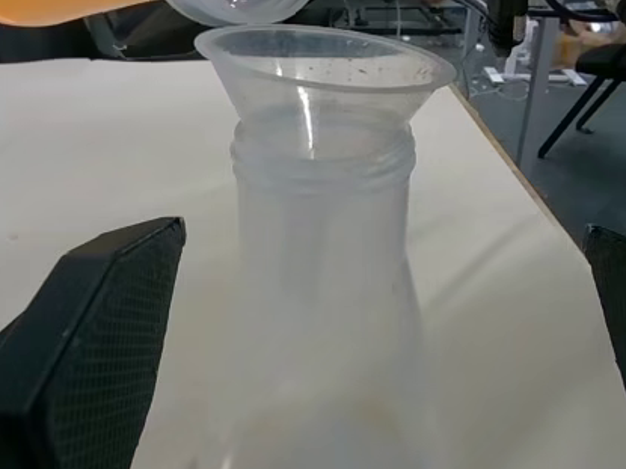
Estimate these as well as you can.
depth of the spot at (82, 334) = 6.6 cm
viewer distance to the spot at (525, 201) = 38.0 cm
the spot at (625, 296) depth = 8.7 cm
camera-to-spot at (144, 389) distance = 8.2 cm
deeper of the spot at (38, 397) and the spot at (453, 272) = The spot at (453, 272)
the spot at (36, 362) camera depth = 6.2 cm
